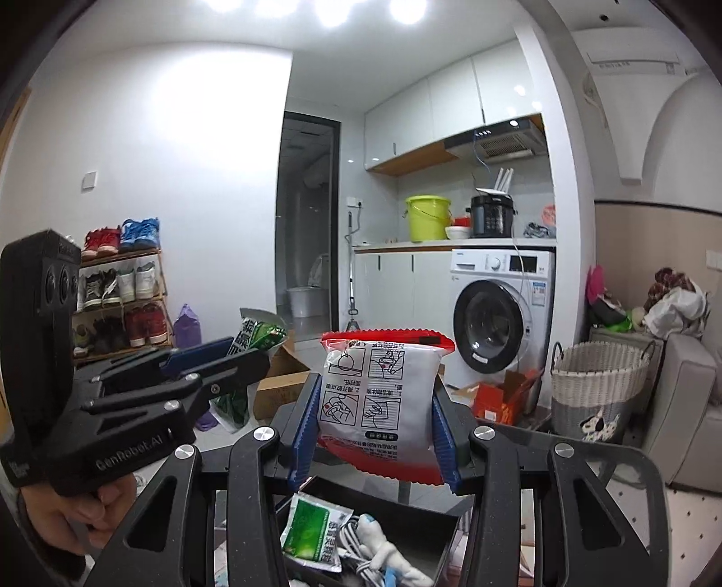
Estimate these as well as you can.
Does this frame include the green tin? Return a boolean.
false
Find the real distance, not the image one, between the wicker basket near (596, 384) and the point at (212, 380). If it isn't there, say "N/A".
1.08 metres
